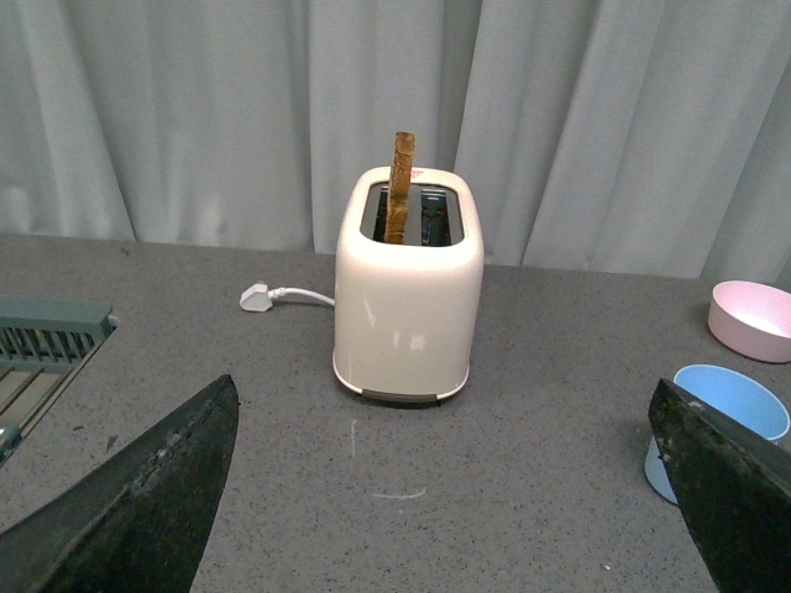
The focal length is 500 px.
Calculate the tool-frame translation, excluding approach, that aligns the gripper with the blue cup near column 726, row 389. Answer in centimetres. Move the gripper 26.5 cm to the right and 19.7 cm down.
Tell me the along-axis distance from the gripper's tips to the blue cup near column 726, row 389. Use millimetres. Around 236 mm forward.
